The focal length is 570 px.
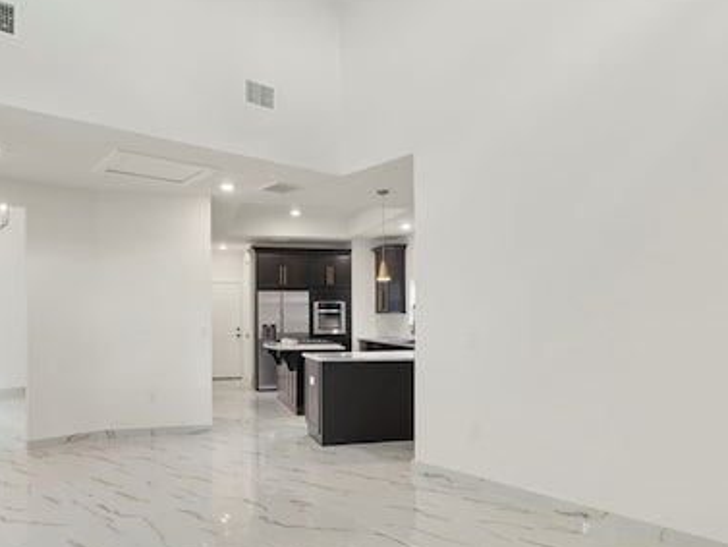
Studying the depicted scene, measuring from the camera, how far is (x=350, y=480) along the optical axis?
13.7 ft

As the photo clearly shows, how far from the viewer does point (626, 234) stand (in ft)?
11.2

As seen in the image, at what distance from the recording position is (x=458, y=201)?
14.3ft

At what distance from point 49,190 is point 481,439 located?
178 inches

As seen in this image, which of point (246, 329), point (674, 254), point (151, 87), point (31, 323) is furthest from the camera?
point (246, 329)

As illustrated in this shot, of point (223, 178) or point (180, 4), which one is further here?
point (223, 178)

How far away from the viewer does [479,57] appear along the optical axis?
4243mm

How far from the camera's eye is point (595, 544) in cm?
311

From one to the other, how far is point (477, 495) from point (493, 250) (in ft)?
5.56

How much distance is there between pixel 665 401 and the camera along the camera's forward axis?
10.5 ft

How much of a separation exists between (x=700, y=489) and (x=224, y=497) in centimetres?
276

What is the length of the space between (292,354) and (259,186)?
112 inches

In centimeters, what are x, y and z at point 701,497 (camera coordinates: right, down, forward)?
(172, 116, 303)

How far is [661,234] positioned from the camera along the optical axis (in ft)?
10.7

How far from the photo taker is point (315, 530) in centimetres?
311

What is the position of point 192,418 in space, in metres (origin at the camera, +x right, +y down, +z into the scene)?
(-1.85, 1.56, 5.80)

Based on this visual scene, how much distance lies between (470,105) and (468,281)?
1257 mm

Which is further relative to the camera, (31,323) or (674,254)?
(31,323)

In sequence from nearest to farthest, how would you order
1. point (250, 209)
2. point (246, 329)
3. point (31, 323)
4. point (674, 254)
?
point (674, 254) < point (31, 323) < point (250, 209) < point (246, 329)

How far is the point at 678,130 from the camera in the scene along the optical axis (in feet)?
10.7

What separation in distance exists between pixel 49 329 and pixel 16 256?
4093 mm

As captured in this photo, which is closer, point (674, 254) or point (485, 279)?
point (674, 254)

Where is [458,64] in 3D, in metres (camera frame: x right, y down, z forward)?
(0.66, -1.50, 4.38)
